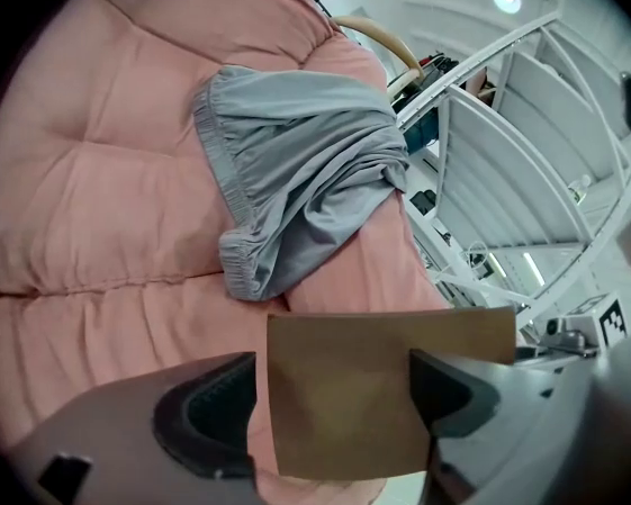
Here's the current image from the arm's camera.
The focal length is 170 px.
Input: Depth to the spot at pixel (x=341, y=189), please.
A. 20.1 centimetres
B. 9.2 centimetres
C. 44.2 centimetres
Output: A
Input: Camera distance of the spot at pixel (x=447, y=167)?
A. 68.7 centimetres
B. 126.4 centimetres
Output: A
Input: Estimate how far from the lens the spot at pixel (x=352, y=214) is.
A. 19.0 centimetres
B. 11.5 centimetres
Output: A
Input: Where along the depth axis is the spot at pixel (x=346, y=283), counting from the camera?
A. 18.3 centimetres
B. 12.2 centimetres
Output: A
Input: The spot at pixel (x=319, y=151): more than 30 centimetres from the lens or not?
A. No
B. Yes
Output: A
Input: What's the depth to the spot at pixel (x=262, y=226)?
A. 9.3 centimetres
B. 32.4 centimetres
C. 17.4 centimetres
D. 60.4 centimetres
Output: C
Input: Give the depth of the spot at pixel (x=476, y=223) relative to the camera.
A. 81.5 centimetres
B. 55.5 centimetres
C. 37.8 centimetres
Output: A
